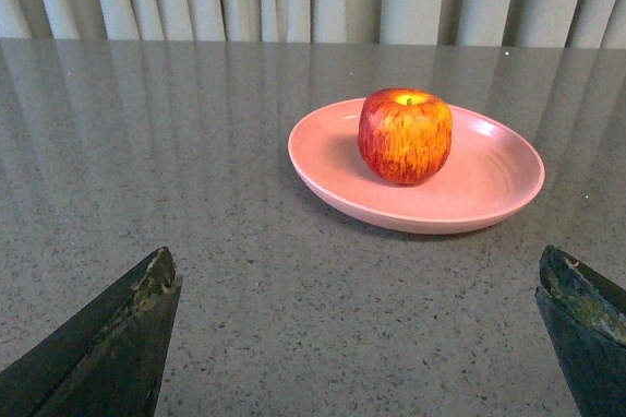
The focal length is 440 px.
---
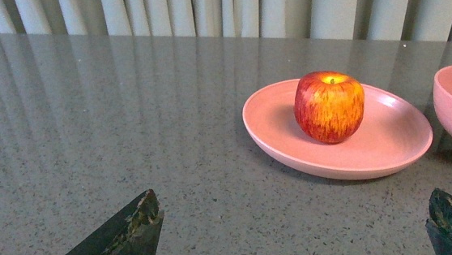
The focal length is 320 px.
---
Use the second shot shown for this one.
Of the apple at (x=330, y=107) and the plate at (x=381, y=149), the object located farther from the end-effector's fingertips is the plate.
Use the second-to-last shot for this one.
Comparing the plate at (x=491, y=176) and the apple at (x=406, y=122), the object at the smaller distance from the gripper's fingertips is the apple.
